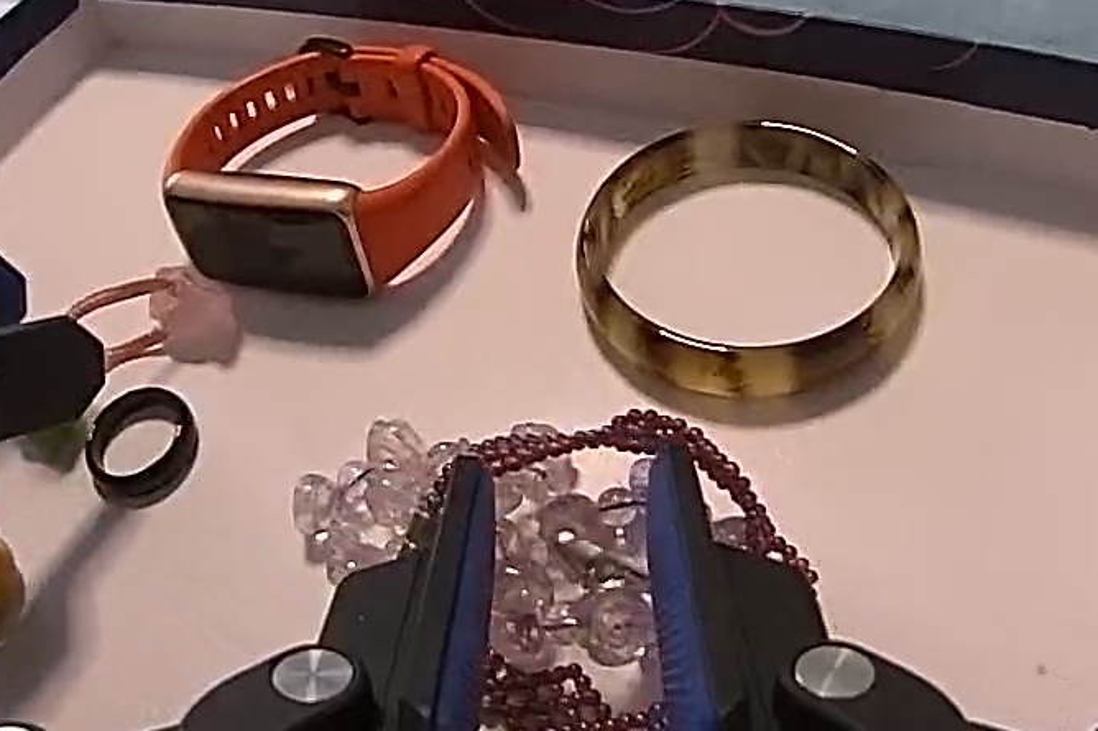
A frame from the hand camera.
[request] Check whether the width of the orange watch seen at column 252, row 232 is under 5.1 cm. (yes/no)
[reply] no
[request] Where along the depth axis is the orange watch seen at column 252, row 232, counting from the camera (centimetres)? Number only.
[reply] 18.2
